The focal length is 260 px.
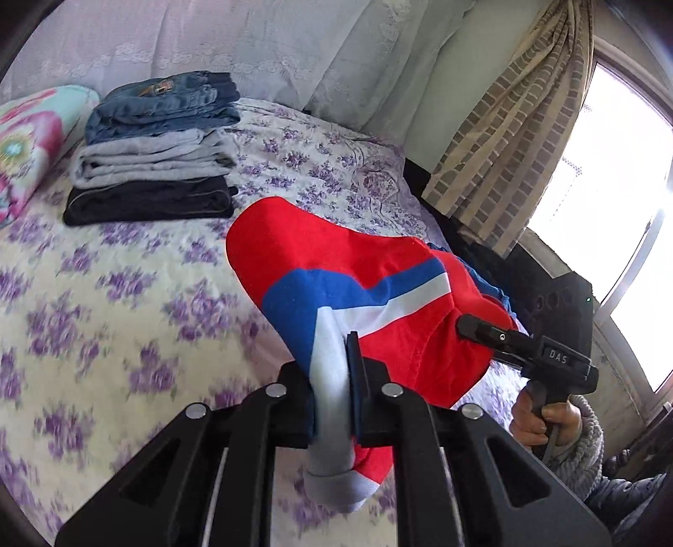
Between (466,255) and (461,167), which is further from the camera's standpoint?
(466,255)

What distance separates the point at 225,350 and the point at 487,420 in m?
0.218

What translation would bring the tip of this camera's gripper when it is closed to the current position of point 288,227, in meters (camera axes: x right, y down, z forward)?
(-0.023, -0.061, 0.003)

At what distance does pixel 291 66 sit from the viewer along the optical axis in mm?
515

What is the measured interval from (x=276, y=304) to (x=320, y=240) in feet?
0.171

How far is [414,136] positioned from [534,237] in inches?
24.53

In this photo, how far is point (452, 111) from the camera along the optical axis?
764 mm

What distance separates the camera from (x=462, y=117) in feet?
2.452

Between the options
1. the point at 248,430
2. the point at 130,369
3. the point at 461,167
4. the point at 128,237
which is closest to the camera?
the point at 248,430

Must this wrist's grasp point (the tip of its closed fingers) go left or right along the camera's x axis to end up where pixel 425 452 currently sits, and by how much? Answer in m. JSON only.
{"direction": "right", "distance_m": 0.022}

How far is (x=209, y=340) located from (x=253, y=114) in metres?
0.588

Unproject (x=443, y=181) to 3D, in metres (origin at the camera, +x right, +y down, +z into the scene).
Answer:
(0.333, -0.286, 0.685)

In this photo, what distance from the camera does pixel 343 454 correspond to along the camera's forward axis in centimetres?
7.4

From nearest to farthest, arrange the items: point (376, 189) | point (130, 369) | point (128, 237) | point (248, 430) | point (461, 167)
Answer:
point (248, 430) < point (130, 369) < point (128, 237) < point (461, 167) < point (376, 189)

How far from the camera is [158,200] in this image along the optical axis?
282mm

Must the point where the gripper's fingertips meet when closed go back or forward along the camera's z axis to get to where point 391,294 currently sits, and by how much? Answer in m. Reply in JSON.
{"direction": "forward", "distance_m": 0.026}

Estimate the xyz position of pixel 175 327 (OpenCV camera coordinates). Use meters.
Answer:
(-0.149, 0.047, 0.210)

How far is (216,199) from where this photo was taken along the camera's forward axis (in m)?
0.343

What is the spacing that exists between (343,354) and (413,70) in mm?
1083

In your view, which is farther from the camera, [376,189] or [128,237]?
[376,189]

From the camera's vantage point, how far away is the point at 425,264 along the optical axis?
0.589 feet

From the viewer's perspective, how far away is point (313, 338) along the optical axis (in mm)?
94

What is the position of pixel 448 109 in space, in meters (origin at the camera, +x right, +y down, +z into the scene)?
(0.447, -0.647, 0.773)

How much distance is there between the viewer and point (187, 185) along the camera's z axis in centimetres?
30.6

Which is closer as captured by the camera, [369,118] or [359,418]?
[359,418]

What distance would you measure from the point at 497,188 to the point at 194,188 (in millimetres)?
863

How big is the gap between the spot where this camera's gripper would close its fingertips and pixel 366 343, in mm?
18
